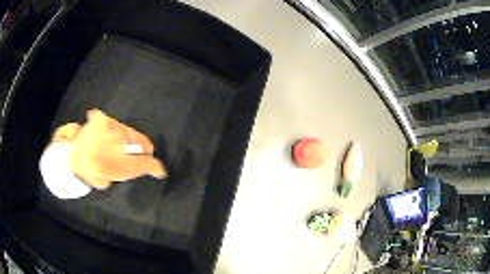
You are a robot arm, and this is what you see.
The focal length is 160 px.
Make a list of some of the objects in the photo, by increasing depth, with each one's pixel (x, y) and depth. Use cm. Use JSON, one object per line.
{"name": "red apple", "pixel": [307, 152], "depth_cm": 37.7}
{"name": "green and white object", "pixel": [352, 165], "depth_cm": 48.5}

